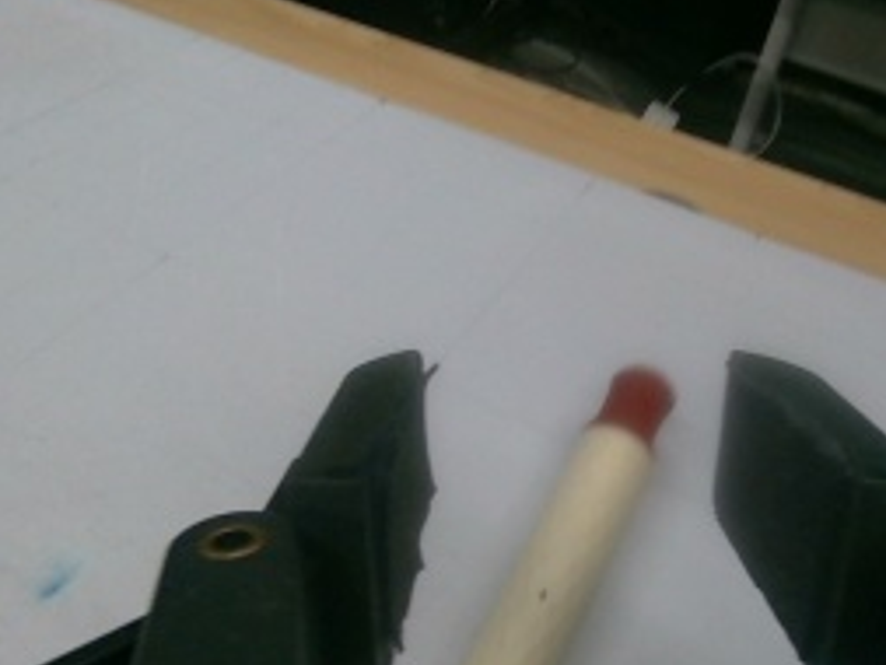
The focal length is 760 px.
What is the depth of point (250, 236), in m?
0.309
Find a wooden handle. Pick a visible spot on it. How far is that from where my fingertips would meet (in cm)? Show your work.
Where the fingertips would meet: at (573, 436), depth ≈ 11.2 cm
Wooden handle: at (544, 586), depth ≈ 19.4 cm
Forward = object depth - fingertip depth = 19.4 - 11.2 = 8.2 cm
Right of the fingertips ≈ -0.1 cm
Down from the fingertips ≈ 4.3 cm
Distance = √(forward² + right² + down²) = √(8.2² + (-0.1)² + 4.3²) = 9.3 cm
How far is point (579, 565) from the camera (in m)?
0.200
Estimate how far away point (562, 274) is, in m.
0.310
